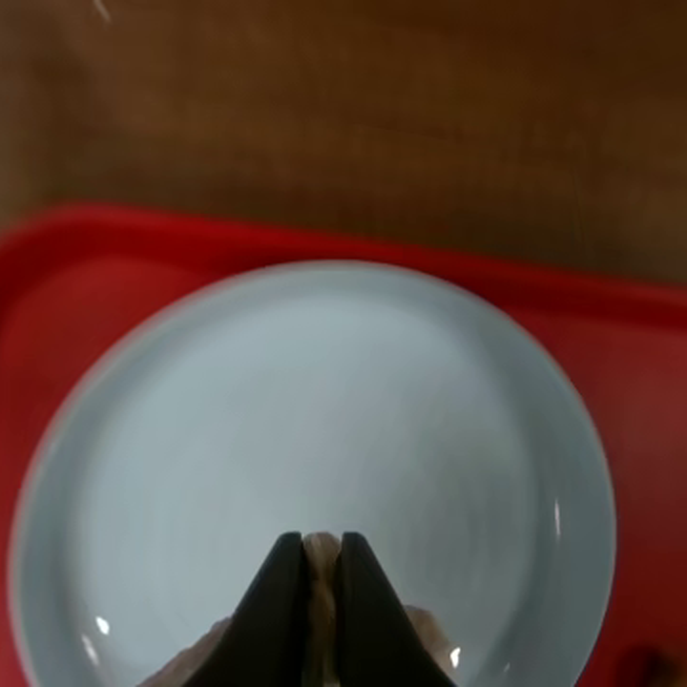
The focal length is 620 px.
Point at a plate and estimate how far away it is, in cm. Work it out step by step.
Location: (333, 399)
Opposite edges: (29, 474), (607, 474)
Size in pixels = 607 - 29 = 578 px
Real size: about 17.9 cm
Distance = focal length * real size / size in pixels = 620 * 17.9 / 578 = 19.2 cm
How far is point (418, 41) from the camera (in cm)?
20.1
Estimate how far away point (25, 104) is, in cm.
18.5
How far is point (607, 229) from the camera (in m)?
0.217
